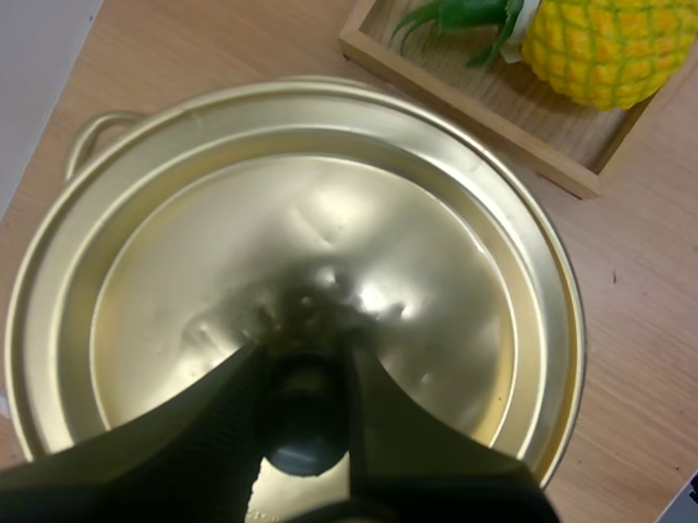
| point (610, 81) distance from viewpoint | 18.0 cm |
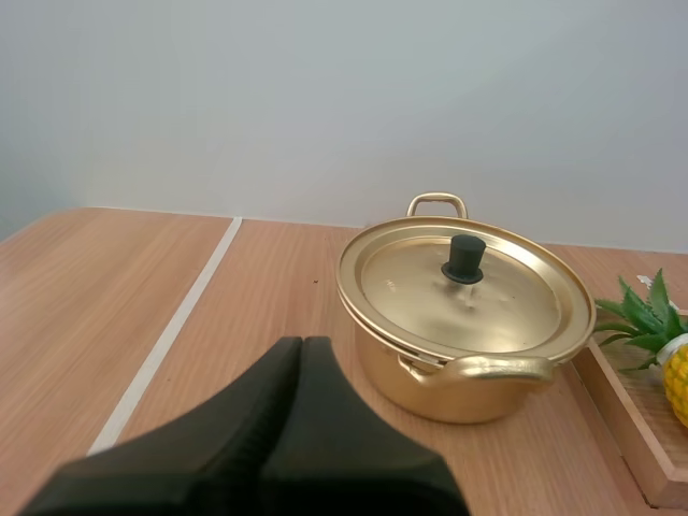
| point (521, 183) distance from viewpoint | 46.0 cm |
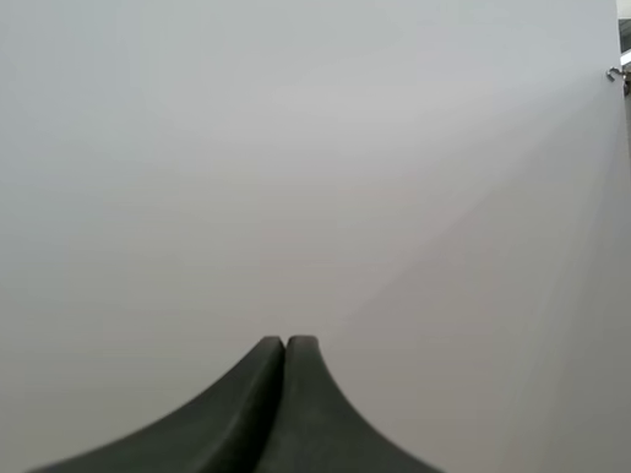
| point (34, 406) distance from viewpoint | 52.3 cm |
